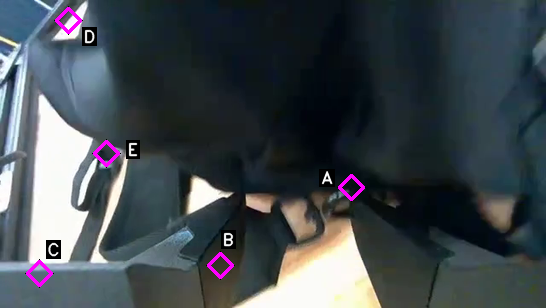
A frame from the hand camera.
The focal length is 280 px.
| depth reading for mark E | 23.2 cm. |
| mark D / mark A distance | 53.3 cm. |
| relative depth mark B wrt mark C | 3.7 cm. |
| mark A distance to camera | 10.5 cm. |
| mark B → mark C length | 4.2 cm. |
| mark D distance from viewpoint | 43.1 cm. |
